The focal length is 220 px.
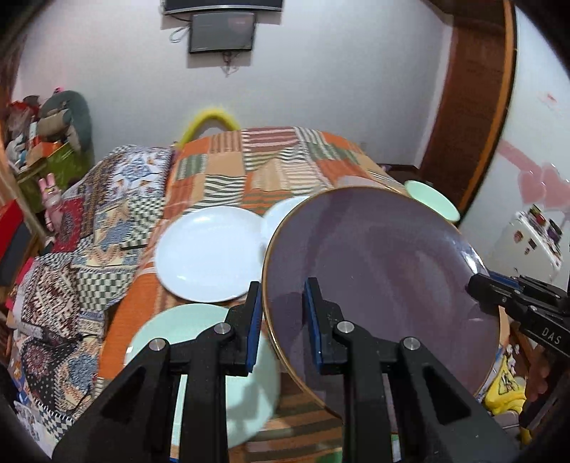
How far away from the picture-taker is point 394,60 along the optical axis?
1.253m

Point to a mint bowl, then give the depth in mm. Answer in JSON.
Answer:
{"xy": [433, 199], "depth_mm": 438}

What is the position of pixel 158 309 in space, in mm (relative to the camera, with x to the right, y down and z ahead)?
(-178, 110, 253)

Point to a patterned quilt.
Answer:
[89,249]

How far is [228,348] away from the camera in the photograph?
69 mm

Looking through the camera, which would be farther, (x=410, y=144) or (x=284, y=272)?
(x=410, y=144)

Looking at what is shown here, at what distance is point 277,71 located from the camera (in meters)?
1.172

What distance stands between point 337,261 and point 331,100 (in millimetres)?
1655

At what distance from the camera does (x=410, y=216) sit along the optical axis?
0.173m

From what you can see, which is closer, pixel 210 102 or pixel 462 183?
pixel 210 102

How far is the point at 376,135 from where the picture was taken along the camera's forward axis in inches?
69.29

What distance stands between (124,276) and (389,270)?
0.509 meters

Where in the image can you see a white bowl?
(281, 217)

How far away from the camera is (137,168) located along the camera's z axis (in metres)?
0.552

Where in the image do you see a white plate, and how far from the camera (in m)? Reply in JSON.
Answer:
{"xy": [210, 253], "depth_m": 0.327}

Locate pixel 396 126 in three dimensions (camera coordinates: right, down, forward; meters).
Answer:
(1.065, -0.998, 1.749)

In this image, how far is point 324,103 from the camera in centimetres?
142.8

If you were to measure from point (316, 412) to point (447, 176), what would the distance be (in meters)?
2.313

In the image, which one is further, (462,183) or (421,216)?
(462,183)

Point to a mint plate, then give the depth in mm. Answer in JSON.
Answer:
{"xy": [252, 402], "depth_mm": 169}

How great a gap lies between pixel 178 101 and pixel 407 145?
84.62 inches

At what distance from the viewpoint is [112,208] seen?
1.624ft
